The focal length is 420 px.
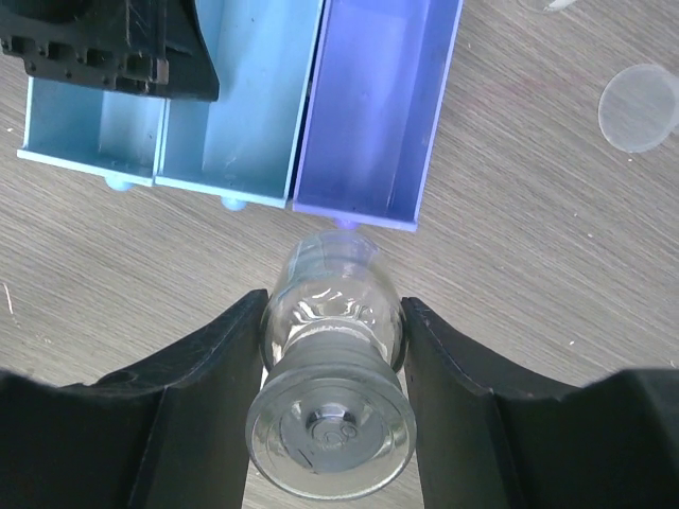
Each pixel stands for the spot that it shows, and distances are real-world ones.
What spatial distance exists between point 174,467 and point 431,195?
0.280 m

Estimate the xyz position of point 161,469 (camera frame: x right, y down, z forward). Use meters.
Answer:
(-0.027, 0.032, 0.062)

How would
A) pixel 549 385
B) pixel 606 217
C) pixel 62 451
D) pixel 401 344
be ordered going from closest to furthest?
pixel 62 451 < pixel 549 385 < pixel 401 344 < pixel 606 217

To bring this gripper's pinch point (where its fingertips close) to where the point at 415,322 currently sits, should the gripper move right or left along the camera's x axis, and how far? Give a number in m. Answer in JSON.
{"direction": "right", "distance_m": 0.023}

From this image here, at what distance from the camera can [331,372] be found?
3.70 inches

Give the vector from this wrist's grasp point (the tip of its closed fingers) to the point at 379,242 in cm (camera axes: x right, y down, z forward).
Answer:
(3.2, -2.7, 17.1)

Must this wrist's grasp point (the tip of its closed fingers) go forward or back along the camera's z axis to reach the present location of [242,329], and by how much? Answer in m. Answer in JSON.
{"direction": "back", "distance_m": 0.044}

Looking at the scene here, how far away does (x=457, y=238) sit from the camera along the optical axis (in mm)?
323

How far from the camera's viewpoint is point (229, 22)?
28.1 centimetres

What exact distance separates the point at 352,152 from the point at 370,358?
21.6cm

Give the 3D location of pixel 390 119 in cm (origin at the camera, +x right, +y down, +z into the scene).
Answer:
(3.5, -9.5, 29.3)

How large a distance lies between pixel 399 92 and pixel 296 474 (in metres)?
0.259

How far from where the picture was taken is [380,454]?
99mm

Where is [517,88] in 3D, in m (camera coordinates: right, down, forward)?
(0.130, -0.122, 0.304)

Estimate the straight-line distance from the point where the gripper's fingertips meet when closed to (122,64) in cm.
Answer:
12.4

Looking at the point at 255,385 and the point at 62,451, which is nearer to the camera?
the point at 62,451

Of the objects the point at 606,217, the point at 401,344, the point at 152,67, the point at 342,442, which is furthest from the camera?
the point at 606,217

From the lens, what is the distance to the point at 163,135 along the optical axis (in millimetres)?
232

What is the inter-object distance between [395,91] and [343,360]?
241mm

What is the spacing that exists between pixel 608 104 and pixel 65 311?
1.454 feet

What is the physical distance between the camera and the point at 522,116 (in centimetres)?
30.8

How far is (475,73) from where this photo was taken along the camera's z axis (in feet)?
0.986

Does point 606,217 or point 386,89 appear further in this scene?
point 606,217

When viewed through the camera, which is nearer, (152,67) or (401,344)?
(401,344)

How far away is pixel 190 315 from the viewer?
0.323 meters

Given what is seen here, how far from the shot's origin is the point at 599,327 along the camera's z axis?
34.5 cm

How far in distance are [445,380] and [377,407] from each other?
0.075 feet
